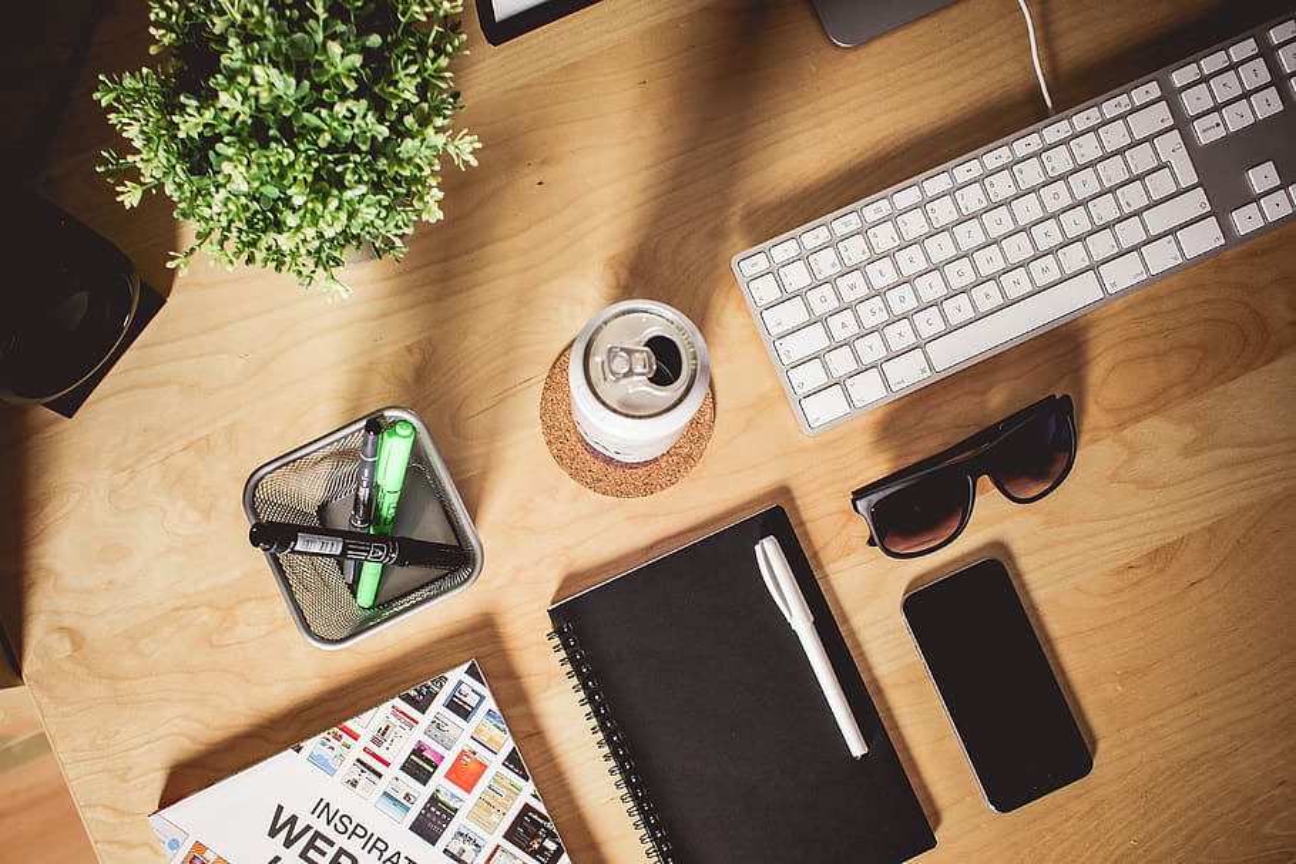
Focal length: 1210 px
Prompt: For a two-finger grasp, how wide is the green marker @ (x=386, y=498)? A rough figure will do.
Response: Close to 12 millimetres.

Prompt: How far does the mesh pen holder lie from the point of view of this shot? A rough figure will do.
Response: That's 635 millimetres.

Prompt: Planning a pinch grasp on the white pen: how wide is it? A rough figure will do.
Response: roughly 10 millimetres

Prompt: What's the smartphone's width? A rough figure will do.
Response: Around 60 millimetres, I'd say.

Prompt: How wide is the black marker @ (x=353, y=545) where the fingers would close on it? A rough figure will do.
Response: 14 millimetres wide.

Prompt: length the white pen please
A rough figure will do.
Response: close to 123 millimetres

